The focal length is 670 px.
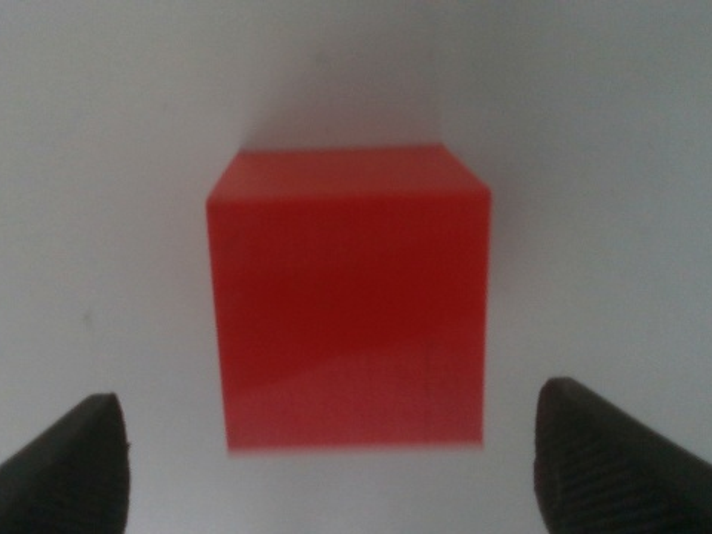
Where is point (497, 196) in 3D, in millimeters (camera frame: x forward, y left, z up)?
(163, -34, 17)

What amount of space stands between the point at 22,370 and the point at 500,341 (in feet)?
0.41

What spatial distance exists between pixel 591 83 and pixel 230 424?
110mm

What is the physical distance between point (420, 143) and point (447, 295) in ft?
0.16

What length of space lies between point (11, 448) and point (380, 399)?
0.372 feet

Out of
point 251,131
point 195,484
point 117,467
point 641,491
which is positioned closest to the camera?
point 641,491

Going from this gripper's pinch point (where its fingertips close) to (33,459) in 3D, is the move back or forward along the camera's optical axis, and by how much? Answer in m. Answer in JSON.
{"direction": "back", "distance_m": 0.029}

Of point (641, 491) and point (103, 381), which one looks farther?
point (103, 381)

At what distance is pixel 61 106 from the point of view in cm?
15.3

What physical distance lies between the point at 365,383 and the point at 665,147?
0.309ft

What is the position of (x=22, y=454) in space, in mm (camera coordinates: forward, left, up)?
(92, 47, -26)

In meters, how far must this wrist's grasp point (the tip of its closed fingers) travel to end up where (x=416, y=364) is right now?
0.02

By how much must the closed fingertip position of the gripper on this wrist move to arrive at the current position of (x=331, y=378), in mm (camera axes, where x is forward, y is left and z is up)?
(5, 2, 9)

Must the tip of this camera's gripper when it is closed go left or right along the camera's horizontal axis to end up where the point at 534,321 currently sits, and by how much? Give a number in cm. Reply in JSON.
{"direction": "right", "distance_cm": 4.7}

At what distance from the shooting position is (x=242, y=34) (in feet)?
0.49

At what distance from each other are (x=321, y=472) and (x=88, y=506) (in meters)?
0.09

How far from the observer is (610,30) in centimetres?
15.4

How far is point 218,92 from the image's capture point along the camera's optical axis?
15.4 centimetres

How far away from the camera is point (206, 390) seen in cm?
17.6

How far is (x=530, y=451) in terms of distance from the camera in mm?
185

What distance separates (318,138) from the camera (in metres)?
0.16

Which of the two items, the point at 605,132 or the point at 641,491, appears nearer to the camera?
the point at 641,491

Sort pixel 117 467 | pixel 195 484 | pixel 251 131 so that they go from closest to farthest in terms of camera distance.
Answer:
pixel 117 467 < pixel 251 131 < pixel 195 484

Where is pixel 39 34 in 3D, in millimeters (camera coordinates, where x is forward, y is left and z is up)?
(149, 71, 52)

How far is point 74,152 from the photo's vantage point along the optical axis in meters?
0.16

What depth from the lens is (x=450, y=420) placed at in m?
0.13

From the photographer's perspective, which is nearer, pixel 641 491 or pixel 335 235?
pixel 641 491
